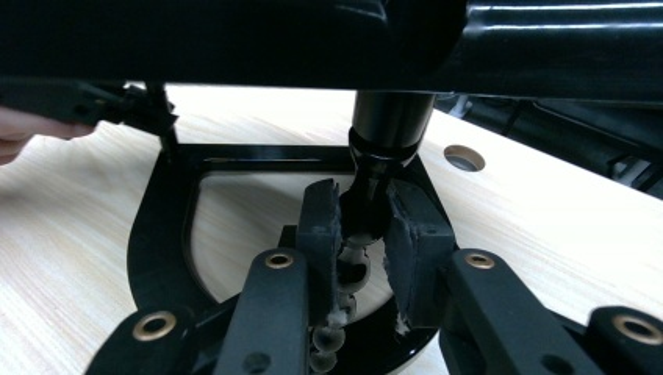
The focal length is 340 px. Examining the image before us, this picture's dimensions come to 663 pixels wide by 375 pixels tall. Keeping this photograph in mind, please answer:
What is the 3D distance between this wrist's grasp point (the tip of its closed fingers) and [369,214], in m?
0.015

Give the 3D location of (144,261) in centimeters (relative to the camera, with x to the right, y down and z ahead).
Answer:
(-13.3, 5.3, 24.1)

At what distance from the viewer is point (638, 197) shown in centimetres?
39.1

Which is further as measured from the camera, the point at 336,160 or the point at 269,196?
the point at 336,160

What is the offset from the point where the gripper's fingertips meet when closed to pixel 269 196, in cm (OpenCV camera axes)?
(-6.6, 0.2, 20.8)

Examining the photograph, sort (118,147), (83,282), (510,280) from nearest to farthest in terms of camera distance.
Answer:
(510,280) → (83,282) → (118,147)

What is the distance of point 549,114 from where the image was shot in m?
1.028

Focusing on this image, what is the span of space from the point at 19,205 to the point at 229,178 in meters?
0.169

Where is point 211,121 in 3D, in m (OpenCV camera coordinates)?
(-0.138, -0.077, 0.394)

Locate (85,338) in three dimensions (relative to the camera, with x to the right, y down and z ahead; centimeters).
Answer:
(-15.6, 9.6, 21.4)

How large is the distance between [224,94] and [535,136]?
169.1 centimetres

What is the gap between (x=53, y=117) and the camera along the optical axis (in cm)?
23.3

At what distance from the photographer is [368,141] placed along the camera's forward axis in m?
0.084

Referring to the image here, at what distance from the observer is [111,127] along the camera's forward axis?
36.5cm

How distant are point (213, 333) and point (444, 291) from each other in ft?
0.161

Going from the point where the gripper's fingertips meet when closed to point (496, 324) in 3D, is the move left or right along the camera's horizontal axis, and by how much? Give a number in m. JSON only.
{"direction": "right", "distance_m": 0.018}

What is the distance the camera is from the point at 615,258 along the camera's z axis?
0.319 meters

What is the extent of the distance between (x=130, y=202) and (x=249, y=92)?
0.712 ft

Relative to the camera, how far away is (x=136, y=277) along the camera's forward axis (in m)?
0.231

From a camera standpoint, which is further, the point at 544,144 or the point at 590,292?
the point at 544,144

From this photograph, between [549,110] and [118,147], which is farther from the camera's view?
[549,110]

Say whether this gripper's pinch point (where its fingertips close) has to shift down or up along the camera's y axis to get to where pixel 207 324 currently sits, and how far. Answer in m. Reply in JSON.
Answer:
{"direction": "down", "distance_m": 0.020}

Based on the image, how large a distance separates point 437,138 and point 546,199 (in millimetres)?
140

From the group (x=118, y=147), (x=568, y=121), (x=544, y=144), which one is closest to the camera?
(x=118, y=147)

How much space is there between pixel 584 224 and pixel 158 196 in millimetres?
412

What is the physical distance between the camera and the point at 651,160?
0.966 meters

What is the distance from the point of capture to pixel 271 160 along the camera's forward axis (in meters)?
0.341
